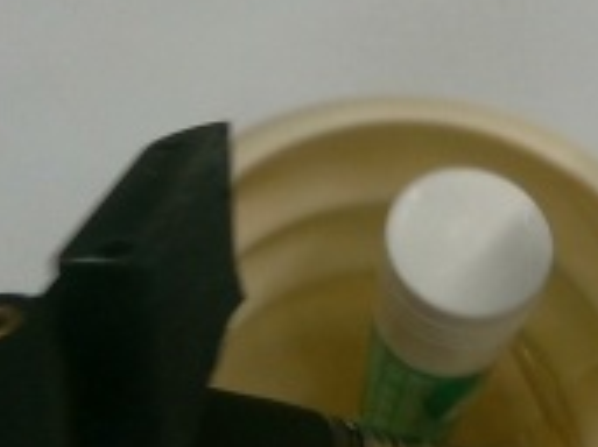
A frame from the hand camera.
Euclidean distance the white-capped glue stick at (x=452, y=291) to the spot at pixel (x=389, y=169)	3 cm.
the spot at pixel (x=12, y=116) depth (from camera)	25 cm.
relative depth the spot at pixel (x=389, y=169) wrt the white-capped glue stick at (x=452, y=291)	3 cm.
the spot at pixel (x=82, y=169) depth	24 cm.
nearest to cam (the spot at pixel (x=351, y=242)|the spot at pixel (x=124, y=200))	The spot at pixel (x=124, y=200).
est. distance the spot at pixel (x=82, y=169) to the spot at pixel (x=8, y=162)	2 cm.
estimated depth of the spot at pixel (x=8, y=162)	24 cm.
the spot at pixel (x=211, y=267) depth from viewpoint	9 cm.
